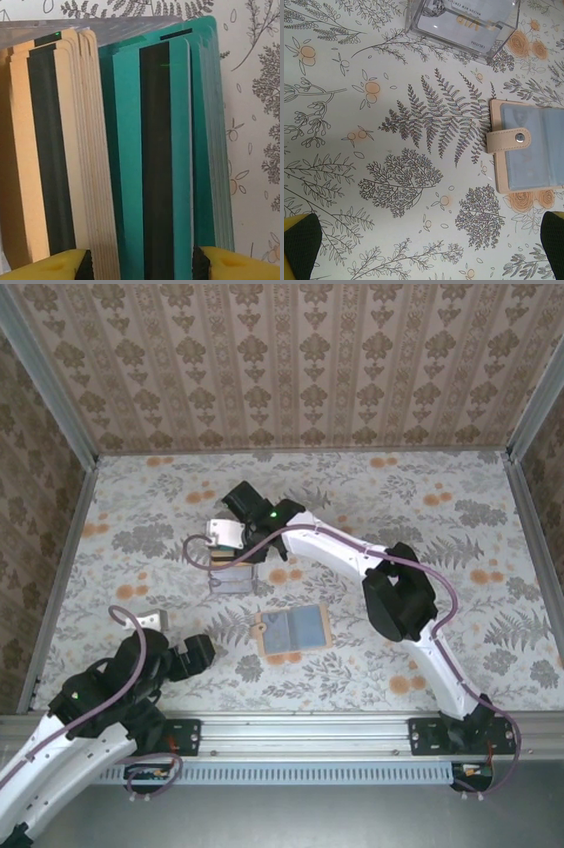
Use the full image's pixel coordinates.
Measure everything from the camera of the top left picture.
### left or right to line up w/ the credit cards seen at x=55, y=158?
Left.

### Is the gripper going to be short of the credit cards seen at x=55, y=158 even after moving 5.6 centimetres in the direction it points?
No.

